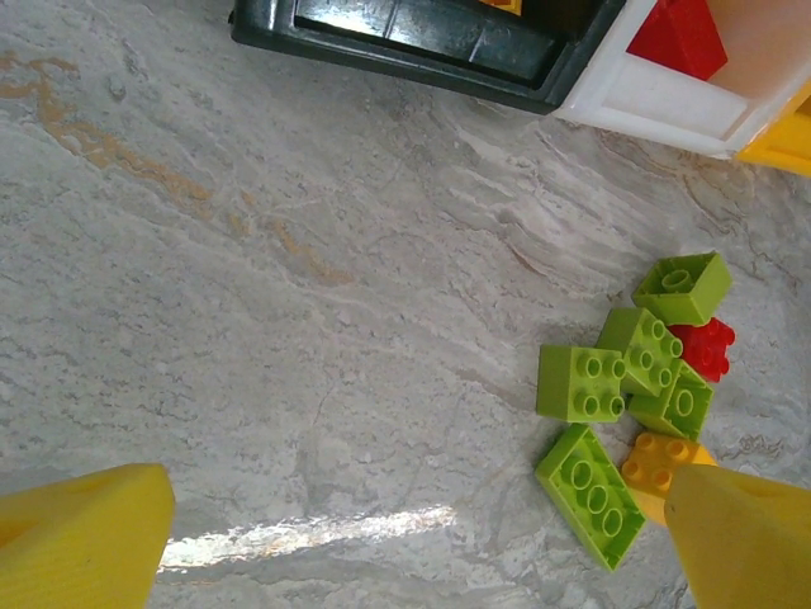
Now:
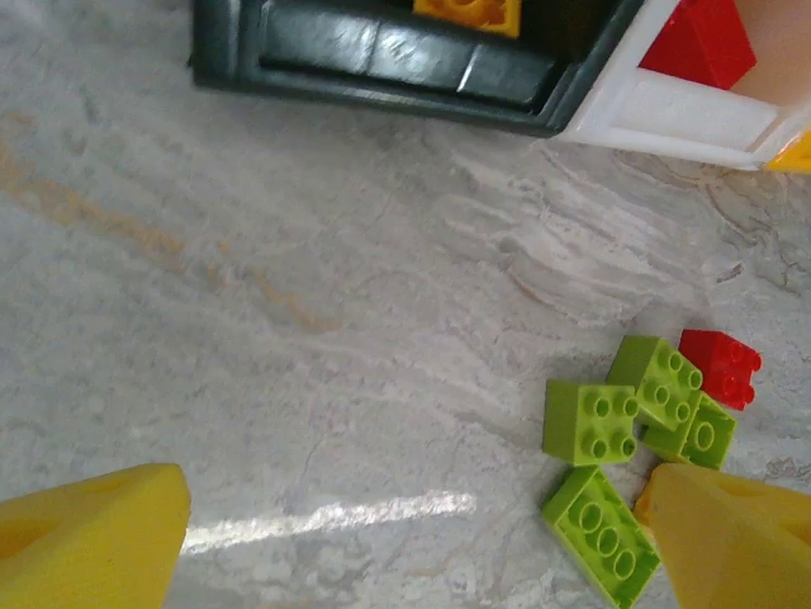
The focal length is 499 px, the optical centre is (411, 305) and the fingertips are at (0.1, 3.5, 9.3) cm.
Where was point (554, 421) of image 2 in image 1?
[547, 384]
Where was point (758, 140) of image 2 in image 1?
[730, 129]
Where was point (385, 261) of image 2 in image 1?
[395, 223]
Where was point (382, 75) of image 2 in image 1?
[402, 41]
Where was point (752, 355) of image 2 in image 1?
[726, 330]
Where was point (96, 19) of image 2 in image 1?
out of view
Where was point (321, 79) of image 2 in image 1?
[347, 41]
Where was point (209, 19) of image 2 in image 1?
out of view
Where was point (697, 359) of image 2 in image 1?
[677, 331]
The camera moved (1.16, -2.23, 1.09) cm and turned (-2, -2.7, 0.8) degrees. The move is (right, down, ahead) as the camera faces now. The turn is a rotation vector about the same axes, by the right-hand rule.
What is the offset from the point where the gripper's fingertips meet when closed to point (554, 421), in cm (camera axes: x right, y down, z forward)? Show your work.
In image 1: (547, 384)
Lens distortion: small
With the camera's turn undone = (547, 384) rotated by (2, 2.7, -0.8) degrees = (573, 365)
Disparity in y = 365 - 421 = -56 px
Pixels from centre = 365 - 305 = 60 px
Depth = (focal length * move down - pixels from centre * move ahead) / disparity = (499 * (-2.23) - 60 * 1.09) / (-56) = (-1112.77 - 65.4) / (-56) = -1178.17 / (-56) = 21.0 cm
Right of the camera = (x - centre x) * depth / focal length = (554 - 411) * 21.0 / 499 = 6.0 cm
Down from the camera = (y - centre y) * depth / focal length = (421 - 305) * 21.0 / 499 = 4.9 cm
From the fingertips = (right, down, depth) - fingertips = (6.0, 4.9, 21.0) - (0.1, 3.5, 9.3) = (5.9, 1.4, 11.7) cm
Would closing now pinch that exact spot? no
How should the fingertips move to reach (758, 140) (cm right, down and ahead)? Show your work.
In image 1: (730, 129)
Lens distortion: small
With the camera's turn undone = (730, 129) rotated by (2, 2.7, -0.8) degrees = (766, 98)
Disparity in y = 98 - 140 = -42 px
Pixels from centre = 98 - 305 = -207 px
Depth = (focal length * move down - pixels from centre * move ahead) / disparity = (499 * (-2.23) - (-207) * 1.09) / (-42) = (-1112.77 - (-225.63)) / (-42) = -887.14 / (-42) = 21.1 cm
Right of the camera ~ 14.9 cm
Down from the camera ~ -7.0 cm
From the fingertips = (right, down, depth) - fingertips = (14.9, -7.0, 21.1) - (0.1, 3.5, 9.3) = (14.8, -10.5, 11.8) cm
Would closing now pinch that exact spot? no
